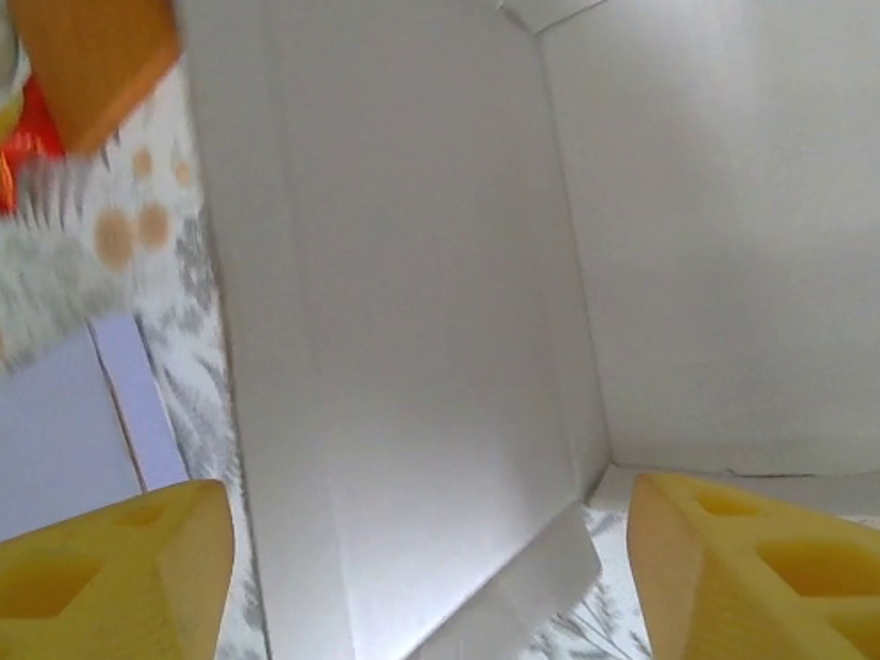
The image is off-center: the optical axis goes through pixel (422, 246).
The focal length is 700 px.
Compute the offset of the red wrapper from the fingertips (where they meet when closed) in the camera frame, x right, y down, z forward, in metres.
(-0.261, -0.106, 0.347)
